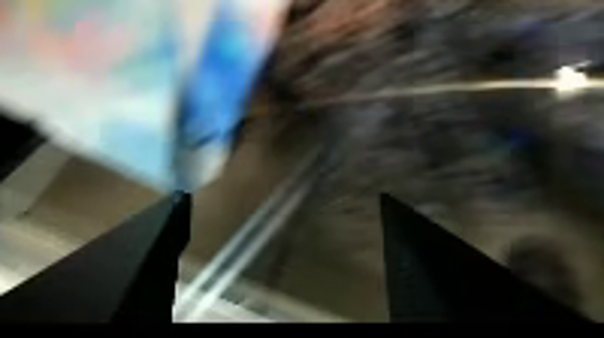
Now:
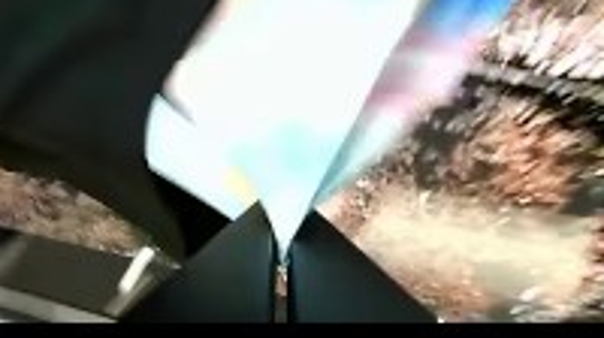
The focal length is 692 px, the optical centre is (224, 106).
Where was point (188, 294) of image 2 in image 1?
on the gripper
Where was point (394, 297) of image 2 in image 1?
on the gripper
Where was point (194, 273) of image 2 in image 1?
on the gripper
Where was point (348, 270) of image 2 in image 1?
on the gripper
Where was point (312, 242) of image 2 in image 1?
on the gripper
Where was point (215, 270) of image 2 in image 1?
on the gripper
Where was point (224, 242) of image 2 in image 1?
on the gripper
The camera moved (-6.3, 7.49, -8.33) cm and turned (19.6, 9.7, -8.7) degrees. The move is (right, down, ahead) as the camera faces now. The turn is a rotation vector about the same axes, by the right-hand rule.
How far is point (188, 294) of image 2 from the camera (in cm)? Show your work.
In image 1: it moves with the camera, so can't triangulate
Estimated depth ≈ 11.0 cm
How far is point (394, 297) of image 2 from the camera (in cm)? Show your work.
In image 1: it moves with the camera, so can't triangulate
Estimated depth ≈ 11.1 cm
